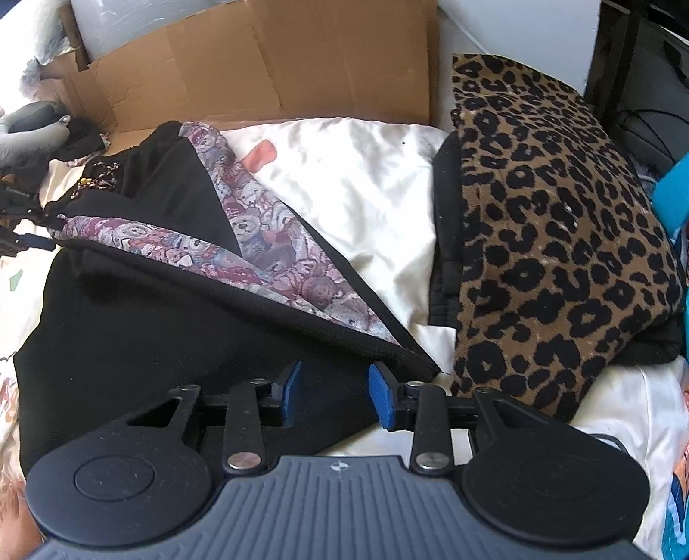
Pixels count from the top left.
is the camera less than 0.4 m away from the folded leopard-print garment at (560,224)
Yes
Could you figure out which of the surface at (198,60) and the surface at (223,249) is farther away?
The surface at (198,60)
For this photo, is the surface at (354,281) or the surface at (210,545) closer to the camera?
The surface at (210,545)
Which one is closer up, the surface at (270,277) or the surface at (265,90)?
The surface at (270,277)
